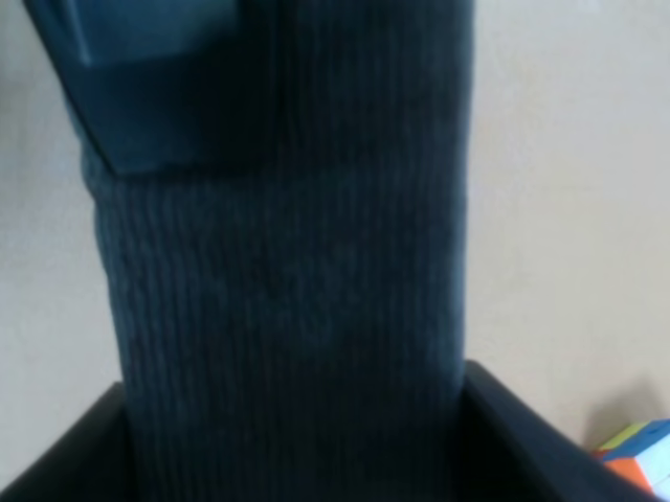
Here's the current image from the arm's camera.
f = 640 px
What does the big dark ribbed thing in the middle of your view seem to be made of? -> Ribbed fabric, it seems
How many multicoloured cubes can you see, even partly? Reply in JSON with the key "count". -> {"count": 1}
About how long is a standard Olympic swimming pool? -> An Olympic swimming pool is 50 metres long.
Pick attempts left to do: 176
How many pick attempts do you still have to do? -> 176 pick attempts
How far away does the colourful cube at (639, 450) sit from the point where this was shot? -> 33.5 centimeters.
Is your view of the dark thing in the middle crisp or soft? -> Soft and rather blurry
